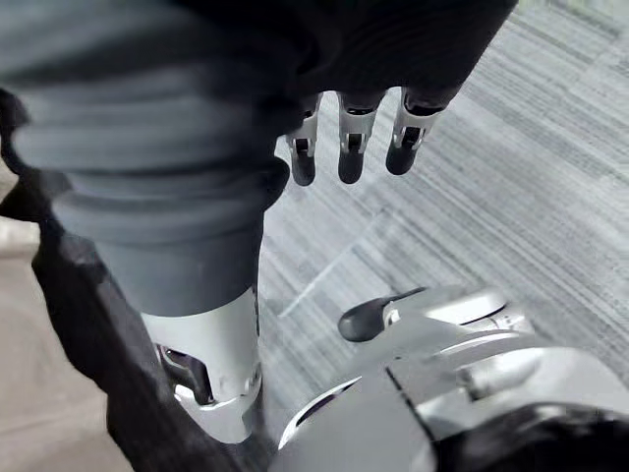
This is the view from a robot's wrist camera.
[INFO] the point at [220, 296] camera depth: 6.9 cm
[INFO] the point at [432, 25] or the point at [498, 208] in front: the point at [432, 25]
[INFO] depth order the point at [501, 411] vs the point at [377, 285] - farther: the point at [377, 285]
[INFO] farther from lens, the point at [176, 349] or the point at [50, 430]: the point at [50, 430]
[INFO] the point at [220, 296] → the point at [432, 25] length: 7.6 cm
